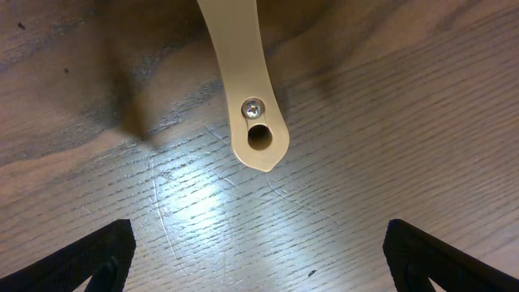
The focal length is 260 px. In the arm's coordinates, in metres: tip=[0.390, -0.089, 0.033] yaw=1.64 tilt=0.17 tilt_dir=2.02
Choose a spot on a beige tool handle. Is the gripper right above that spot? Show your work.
Beige tool handle: pixel (260, 138)
Going straight down, the gripper lands at: (243, 182)
Offset right in the picture ~ 0.007 m
Offset up in the picture ~ 0.029 m
Picture right, in the arm's axes = (cos(yaw), sin(yaw)) = (cos(1.64), sin(1.64)) = (-0.069, 0.998)
Picture up, in the arm's axes = (-sin(yaw), cos(yaw)) = (-0.998, -0.069)
Move = offset right * picture right + offset up * picture up = 0.007 * (-0.069, 0.998) + 0.029 * (-0.998, -0.069) = (-0.029, 0.005) m
New position = tip + move = (0.390, -0.089) + (-0.029, 0.005) = (0.361, -0.084) m
Length of the move = sqrt((-0.029)**2 + 0.005**2) = 0.029 m
Lined up (within 0.02 m)? 0.029 >= 0.02, so no
